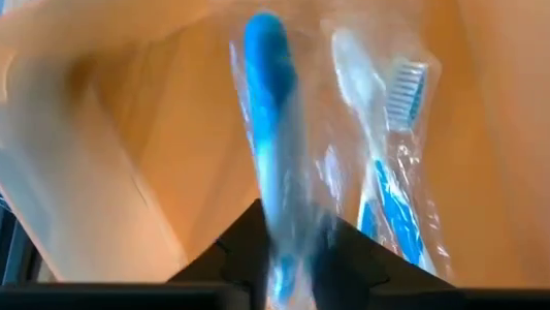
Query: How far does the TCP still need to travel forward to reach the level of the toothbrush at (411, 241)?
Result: The forward distance from the fingertips along the gripper's pointing direction to the toothbrush at (411, 241) is 1.5 inches.
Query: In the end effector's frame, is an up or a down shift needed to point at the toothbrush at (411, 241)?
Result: For pointing at the toothbrush at (411, 241), the required vertical shift in the gripper frame is down.
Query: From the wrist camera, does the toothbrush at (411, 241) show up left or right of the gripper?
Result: With respect to the fingers, the toothbrush at (411, 241) is located on the right.
